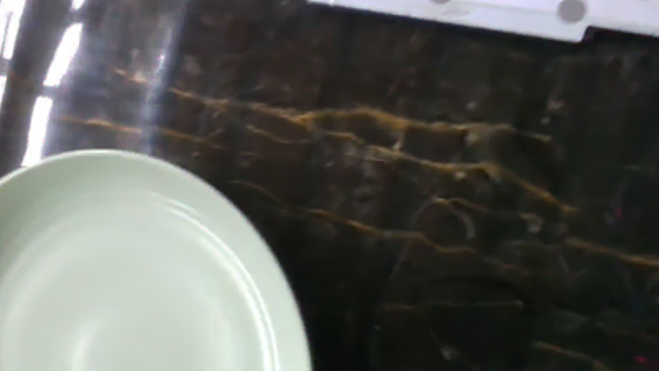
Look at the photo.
Compare the dish located at 97,306 with the surface at 551,141: which one is closer to the camera?
the surface at 551,141

depth from camera for the surface at 564,261
In mm, please.
287 mm

What's the z-distance of the surface at 68,5 from the camera, in mm?
352 mm

distance the dish located at 97,306 and the surface at 68,5
In mm, please.
144 mm

Give the depth of the surface at 216,141 relative to the camera. In mm, please.
328 mm

Can you tell me which is farther away, the surface at 202,133 or the surface at 290,325?
the surface at 202,133

From the surface at 551,141, how far is the surface at 202,133, in mm?
147 mm

